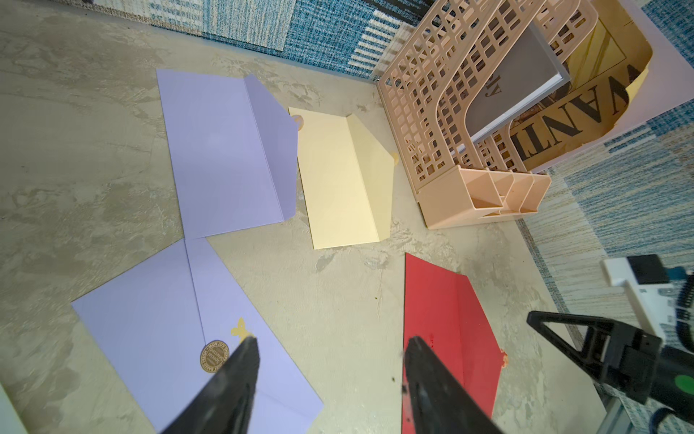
Aiming the tool tip at the lilac envelope at <232, 136> without moving forward requires 13.6 centimeters left and 2.5 centimeters up.
Compared with the jaws, the red envelope at <444, 314> is off to the right.
The three-part move needed to put the fingertips on the round gold seal at <215, 351> is 11.3 centimeters left, 12.6 centimeters down and 8.5 centimeters forward.
Looking down the gripper's axis, the fingertips are behind the red envelope at <444, 314> by 20.2 centimeters.
The forward offset of the lilac envelope at <232, 136> from the gripper's fingertips along the tool axis is 26.6 centimeters.
